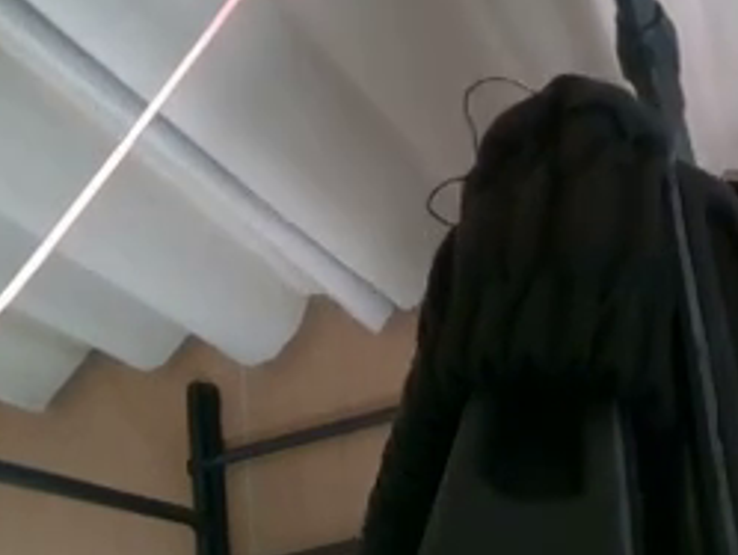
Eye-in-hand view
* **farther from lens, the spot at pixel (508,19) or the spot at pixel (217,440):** the spot at pixel (217,440)
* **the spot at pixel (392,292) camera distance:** 132 cm
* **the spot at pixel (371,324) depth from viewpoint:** 139 cm
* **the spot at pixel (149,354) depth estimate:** 149 cm
